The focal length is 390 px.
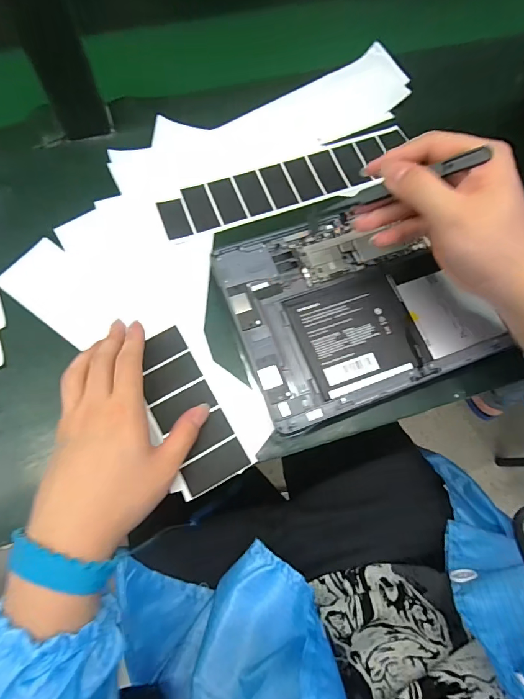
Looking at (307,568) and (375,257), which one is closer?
(375,257)

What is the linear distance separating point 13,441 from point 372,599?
0.311 m

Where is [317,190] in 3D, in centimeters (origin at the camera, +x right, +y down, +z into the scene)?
(5.5, -15.6, 38.5)

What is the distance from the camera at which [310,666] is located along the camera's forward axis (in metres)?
0.237

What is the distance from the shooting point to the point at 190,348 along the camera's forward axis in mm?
326

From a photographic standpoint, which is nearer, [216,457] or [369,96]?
[216,457]

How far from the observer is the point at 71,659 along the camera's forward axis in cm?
21.5

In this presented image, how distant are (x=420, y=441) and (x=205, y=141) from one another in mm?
960

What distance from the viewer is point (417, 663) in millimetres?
262

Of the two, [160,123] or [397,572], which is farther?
[160,123]

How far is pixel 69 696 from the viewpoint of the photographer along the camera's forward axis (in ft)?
0.684

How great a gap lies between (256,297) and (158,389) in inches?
4.34

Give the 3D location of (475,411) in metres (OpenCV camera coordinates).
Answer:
(0.555, 0.162, 1.017)

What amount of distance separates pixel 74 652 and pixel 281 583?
17.5 centimetres

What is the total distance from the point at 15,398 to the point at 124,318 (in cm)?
10.4

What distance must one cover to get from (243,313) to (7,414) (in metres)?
0.201

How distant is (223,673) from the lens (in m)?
0.313

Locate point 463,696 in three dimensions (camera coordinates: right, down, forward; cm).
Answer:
(11.1, 19.1, 21.5)

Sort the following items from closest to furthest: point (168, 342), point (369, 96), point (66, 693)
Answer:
point (66, 693)
point (168, 342)
point (369, 96)

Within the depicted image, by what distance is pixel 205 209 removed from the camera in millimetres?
372

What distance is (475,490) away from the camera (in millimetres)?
475

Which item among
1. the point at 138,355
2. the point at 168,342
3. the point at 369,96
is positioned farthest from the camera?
the point at 369,96

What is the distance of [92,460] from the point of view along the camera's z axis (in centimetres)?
24.1
